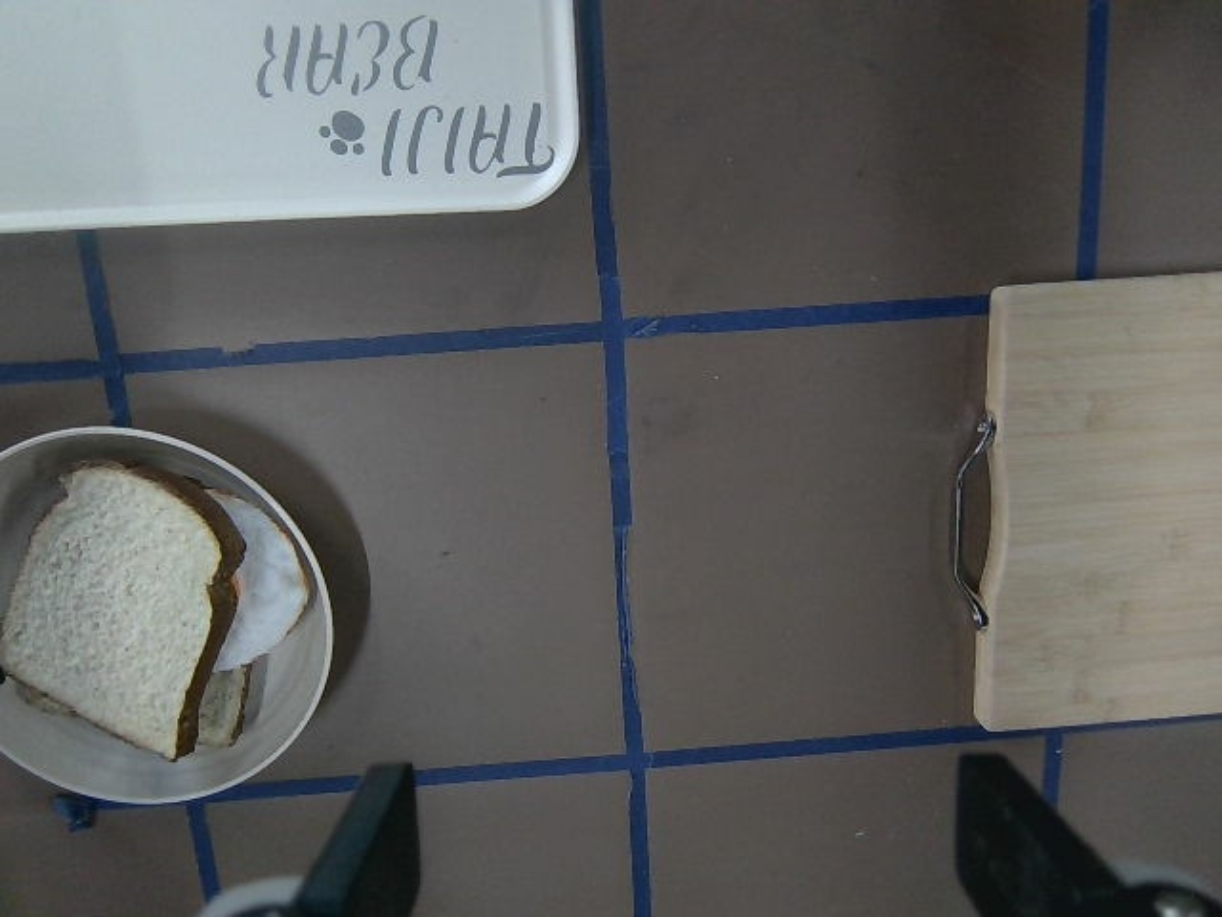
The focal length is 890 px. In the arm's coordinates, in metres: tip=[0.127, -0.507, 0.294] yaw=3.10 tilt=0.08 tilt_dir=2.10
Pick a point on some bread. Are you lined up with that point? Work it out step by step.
Bread: pixel (117, 621)
Going straight down, the gripper lands at: (615, 472)
Gap right in the image ≈ -0.238 m
Gap up in the image ≈ -0.058 m
Image right, in the arm's axes = (cos(yaw), sin(yaw)) = (cos(3.10), sin(3.10)) = (-0.999, 0.042)
Image up, in the arm's axes = (-sin(yaw), cos(yaw)) = (-0.042, -0.999)
Move = gap right × image right + gap up × image up = -0.238 × (-0.999, 0.042) + (-0.058) × (-0.042, -0.999) = (0.240, 0.048) m
Target = tip + move = (0.127, -0.507) + (0.240, 0.048) = (0.367, -0.459) m
Length of the move = √(0.240² + 0.048²) = 0.245 m
Lined up (within 0.02 m)? 0.245 ≥ 0.02, so no
